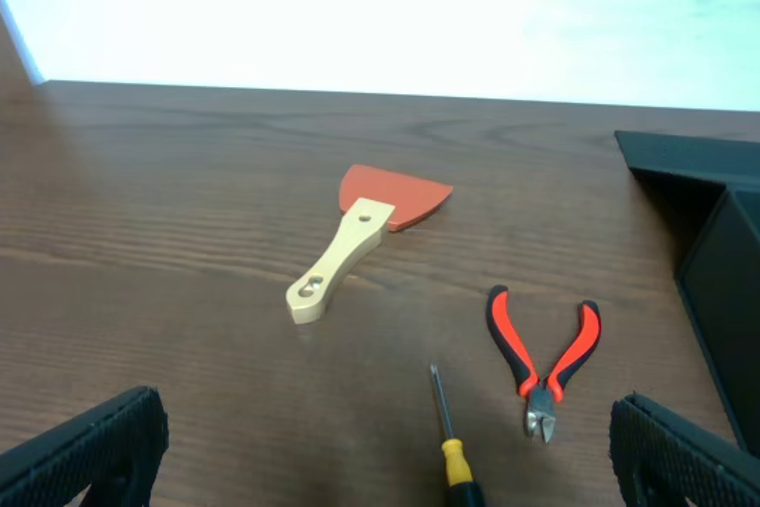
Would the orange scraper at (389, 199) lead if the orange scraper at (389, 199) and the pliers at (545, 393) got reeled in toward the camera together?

No.

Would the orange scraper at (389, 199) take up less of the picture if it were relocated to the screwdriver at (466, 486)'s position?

No.

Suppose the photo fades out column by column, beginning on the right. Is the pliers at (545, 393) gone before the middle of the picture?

Yes.

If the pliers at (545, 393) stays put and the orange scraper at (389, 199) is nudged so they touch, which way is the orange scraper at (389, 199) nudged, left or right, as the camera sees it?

Right.

